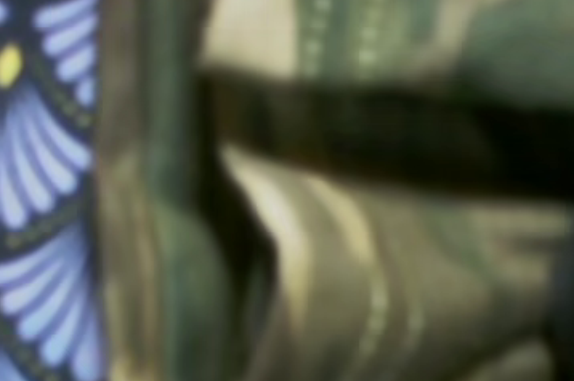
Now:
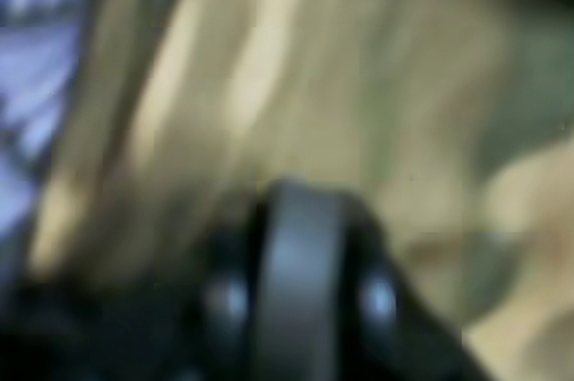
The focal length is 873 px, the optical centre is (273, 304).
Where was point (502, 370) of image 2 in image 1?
out of view
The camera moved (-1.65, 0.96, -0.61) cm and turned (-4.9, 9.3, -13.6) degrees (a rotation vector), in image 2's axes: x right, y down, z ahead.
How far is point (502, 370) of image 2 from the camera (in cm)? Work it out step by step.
In image 1: out of view, so can't triangulate
Estimated depth ≈ 13.2 cm
